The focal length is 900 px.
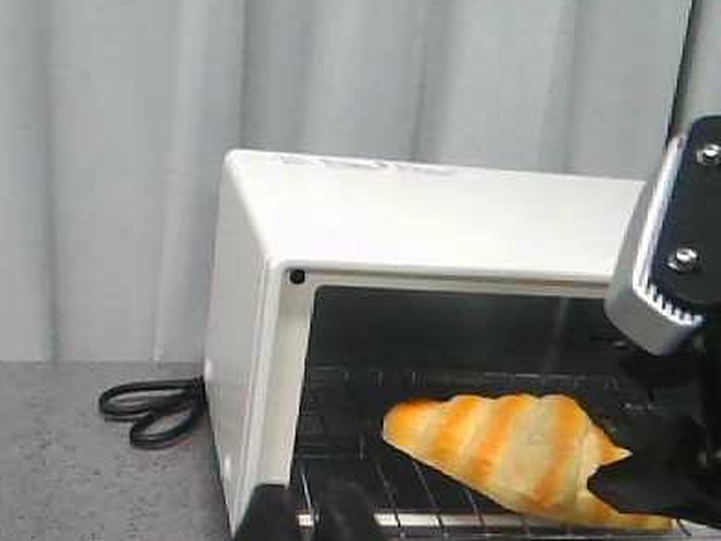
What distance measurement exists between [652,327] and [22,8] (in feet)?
1.657

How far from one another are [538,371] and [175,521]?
32.0cm

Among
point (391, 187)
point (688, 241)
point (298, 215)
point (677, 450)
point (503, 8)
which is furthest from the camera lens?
point (503, 8)

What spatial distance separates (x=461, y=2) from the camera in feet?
2.309

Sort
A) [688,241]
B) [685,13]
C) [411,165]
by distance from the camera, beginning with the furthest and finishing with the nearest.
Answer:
[685,13] > [411,165] > [688,241]

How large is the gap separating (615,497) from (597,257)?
16.8cm

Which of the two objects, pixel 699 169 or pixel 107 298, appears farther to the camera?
pixel 107 298

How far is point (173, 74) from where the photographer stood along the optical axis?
65.8 cm

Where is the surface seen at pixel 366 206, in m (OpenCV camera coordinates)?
(0.003, -0.037, 0.519)

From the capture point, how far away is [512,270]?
1.487ft

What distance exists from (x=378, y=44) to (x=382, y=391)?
26.7cm

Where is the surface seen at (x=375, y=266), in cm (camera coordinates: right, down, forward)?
(0.7, -0.2, 43.2)

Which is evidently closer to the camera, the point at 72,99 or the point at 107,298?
the point at 72,99

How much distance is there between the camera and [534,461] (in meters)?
0.463

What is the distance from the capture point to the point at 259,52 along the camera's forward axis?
2.260 ft

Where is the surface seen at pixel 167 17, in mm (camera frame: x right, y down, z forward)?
(-138, -181, 644)

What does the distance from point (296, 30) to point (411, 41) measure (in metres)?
0.096

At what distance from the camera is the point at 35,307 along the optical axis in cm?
69.1

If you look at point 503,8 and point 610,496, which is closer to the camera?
point 610,496

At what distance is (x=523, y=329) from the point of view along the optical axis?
709mm

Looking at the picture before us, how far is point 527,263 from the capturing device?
46.1cm

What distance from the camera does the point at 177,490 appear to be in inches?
22.49

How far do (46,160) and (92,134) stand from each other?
0.039 metres
